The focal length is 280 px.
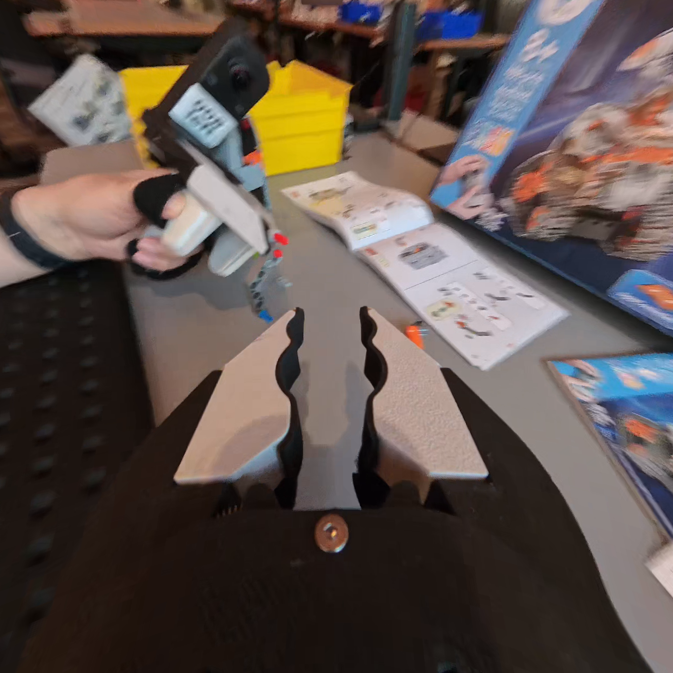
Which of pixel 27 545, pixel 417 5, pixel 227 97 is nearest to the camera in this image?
pixel 27 545

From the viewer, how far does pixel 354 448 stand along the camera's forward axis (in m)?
0.188

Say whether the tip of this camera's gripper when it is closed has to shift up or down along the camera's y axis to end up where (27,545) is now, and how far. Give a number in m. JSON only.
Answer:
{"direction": "down", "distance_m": 0.113}

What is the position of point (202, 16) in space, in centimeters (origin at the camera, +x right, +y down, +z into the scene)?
(-62.9, -150.4, 132.8)

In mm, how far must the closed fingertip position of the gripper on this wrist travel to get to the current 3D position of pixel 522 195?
273

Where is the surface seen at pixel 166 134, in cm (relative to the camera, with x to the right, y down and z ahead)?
(-10.5, -12.4, 17.4)

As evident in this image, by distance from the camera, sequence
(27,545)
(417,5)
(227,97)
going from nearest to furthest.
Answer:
(27,545) → (227,97) → (417,5)

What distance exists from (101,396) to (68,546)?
8.2cm

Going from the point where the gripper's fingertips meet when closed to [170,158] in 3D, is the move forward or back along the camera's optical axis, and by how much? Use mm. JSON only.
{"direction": "forward", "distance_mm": 22}

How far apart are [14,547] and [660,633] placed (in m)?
0.314

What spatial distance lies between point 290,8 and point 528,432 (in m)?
4.359

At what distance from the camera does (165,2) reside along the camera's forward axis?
1.625m

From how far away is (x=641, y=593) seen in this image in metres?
0.146

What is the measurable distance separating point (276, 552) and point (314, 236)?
1.104 ft

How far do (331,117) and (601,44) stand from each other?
30.5 cm

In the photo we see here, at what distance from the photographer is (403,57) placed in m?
0.567

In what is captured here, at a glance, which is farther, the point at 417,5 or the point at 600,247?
the point at 417,5

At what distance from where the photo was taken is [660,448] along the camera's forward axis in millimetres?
190

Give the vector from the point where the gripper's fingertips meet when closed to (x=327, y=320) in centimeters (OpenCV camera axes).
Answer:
(-0.7, -0.1, 10.6)

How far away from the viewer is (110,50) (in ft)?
3.619

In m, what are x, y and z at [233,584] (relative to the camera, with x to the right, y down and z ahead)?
(-0.016, 0.039, 0.044)

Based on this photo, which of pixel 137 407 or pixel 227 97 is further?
pixel 227 97

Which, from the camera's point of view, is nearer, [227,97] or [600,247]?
[227,97]

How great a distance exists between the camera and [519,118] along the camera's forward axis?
0.934 ft

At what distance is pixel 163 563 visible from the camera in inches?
1.83

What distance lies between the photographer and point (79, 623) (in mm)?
43

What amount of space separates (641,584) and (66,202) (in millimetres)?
423
